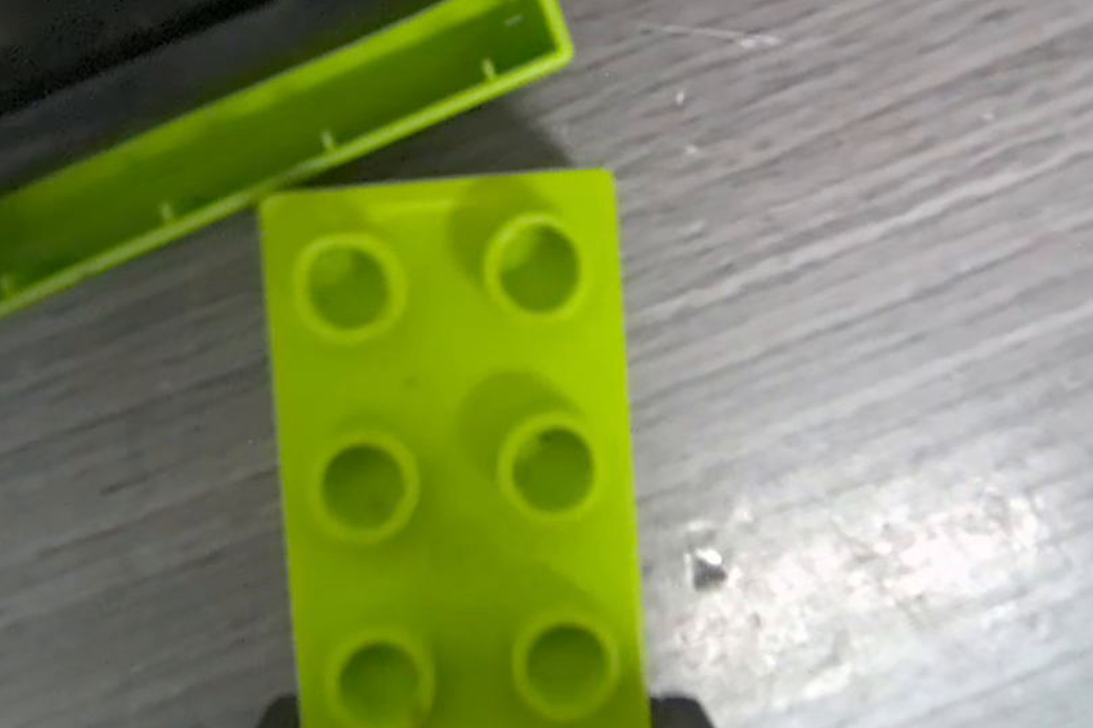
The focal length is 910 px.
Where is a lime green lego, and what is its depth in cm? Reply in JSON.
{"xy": [439, 292], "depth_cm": 8.0}
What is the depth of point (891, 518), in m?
0.11
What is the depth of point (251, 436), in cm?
10.1
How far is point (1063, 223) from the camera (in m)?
0.10
